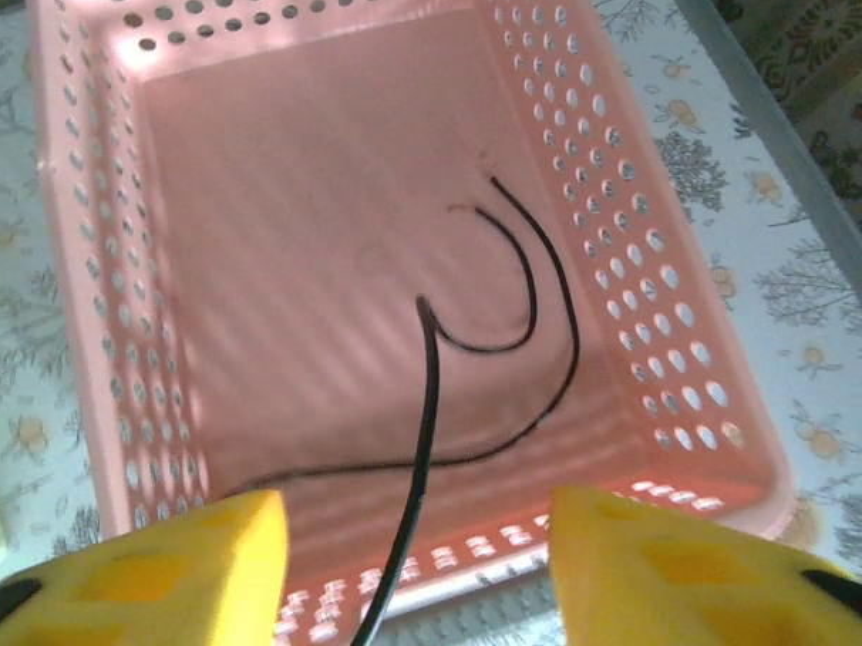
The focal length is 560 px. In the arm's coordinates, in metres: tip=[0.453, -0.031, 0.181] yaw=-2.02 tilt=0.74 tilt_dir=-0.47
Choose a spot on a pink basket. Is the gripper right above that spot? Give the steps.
Pink basket: at (272, 141)
Going straight down, the gripper lands at: (408, 492)
Offset right in the image ≈ -0.067 m
Offset up in the image ≈ 0.172 m
Image right, in the arm's axes = (cos(yaw), sin(yaw)) = (cos(-2.02), sin(-2.02)) = (-0.434, -0.901)
Image up, in the arm's axes = (-sin(yaw), cos(yaw)) = (0.901, -0.434)
Move = offset right * image right + offset up * image up = -0.067 * (-0.434, -0.901) + 0.172 * (0.901, -0.434) = (0.184, -0.014) m
Goal = tip + move = (0.453, -0.031) + (0.184, -0.014) = (0.637, -0.045) m
Length of the move = sqrt(0.184^2 + (-0.014)^2) = 0.185 m
Lined up (within 0.02 m)? 0.185 >= 0.02, so no
